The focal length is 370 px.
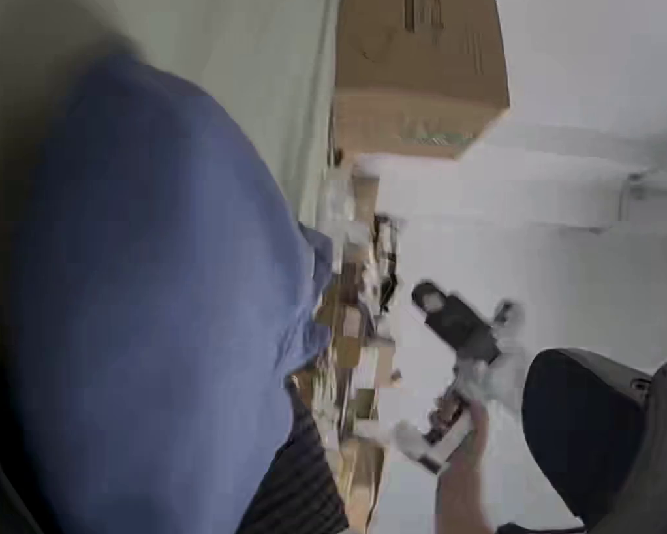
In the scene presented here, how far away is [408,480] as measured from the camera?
2.76 metres

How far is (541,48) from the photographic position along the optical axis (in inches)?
51.23

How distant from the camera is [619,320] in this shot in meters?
2.76

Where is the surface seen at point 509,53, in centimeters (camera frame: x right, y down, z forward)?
(83.8, -93.9, 138.9)

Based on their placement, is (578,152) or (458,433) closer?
(458,433)

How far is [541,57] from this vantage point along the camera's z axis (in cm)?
136.5

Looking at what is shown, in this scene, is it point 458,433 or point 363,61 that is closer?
point 458,433

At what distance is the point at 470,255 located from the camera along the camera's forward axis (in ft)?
8.87

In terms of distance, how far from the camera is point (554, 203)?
98.67 inches

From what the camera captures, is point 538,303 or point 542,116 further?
point 538,303

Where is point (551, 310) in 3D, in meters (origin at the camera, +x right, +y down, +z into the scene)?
(1.768, 0.433, 2.735)

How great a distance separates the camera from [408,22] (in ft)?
2.64

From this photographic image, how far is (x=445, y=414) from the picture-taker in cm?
41.8

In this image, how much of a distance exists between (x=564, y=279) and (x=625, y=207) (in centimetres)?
81.5

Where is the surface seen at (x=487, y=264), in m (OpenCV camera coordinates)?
(1.170, 0.015, 2.710)

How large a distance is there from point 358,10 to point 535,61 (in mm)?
1132

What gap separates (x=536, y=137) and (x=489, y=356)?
216.0 cm

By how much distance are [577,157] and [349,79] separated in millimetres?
1993

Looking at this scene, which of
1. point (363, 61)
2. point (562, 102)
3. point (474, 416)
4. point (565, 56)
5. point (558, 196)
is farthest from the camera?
point (558, 196)

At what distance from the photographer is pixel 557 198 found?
2.50 m

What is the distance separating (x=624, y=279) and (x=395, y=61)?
322.4cm

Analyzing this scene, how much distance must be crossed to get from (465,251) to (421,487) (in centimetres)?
198.3

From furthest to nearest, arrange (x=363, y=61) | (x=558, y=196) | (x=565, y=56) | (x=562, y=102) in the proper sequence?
(x=558, y=196)
(x=562, y=102)
(x=565, y=56)
(x=363, y=61)
